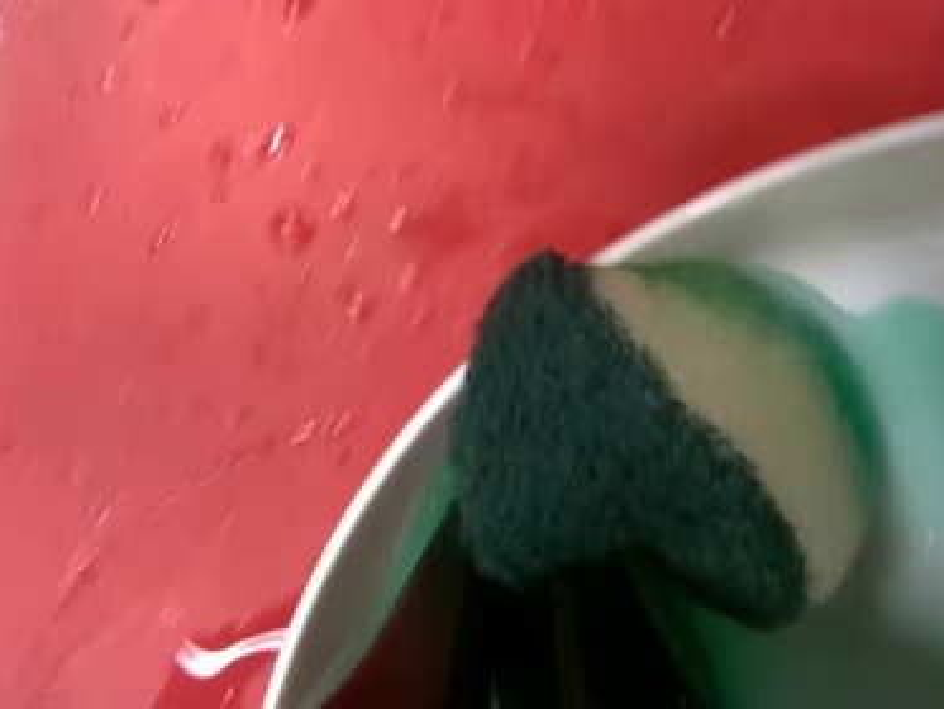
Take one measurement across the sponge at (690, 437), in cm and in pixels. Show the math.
Physical span: about 4.6 cm
Edge pixels: (462, 399), (859, 465)
Span in the image = sqrt((859 - 462)^2 + (465 - 399)^2) = 402 px
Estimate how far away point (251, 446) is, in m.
0.11
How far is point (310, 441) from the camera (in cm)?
11.1
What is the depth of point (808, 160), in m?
0.09
